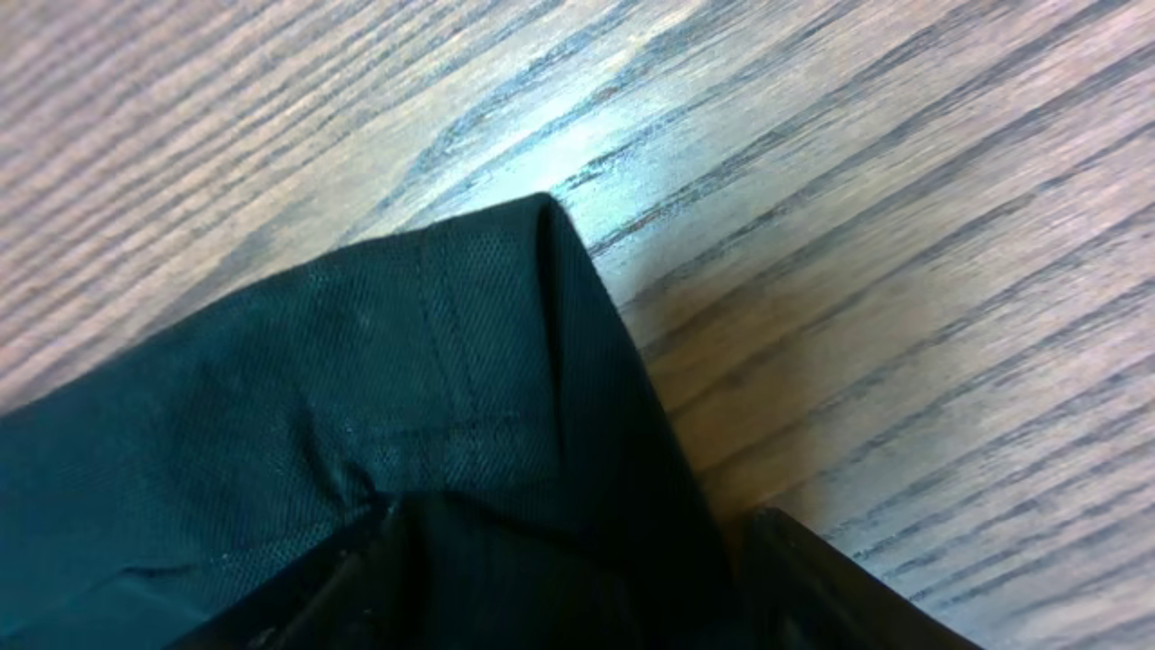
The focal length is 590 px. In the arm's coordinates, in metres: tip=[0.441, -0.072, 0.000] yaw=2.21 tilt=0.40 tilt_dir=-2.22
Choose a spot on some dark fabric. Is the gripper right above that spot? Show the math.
Dark fabric: pixel (415, 372)
Spot straight below the gripper: (572, 532)
Error right in the picture ≈ -0.027 m
Error up in the picture ≈ 0.025 m
Picture right, in the arm's axes = (cos(yaw), sin(yaw)) = (cos(2.21), sin(2.21)) = (-0.597, 0.803)
Picture up, in the arm's axes = (-sin(yaw), cos(yaw)) = (-0.803, -0.597)
Move = error right × picture right + error up × picture up = -0.027 × (-0.597, 0.803) + 0.025 × (-0.803, -0.597) = (-0.004, -0.037) m
Goal = tip + move = (0.441, -0.072) + (-0.004, -0.037) = (0.437, -0.109) m
Length of the move = √((-0.004)² + (-0.037)²) = 0.037 m
Lined up (within 0.02 m)? 0.037 ≥ 0.02, so no
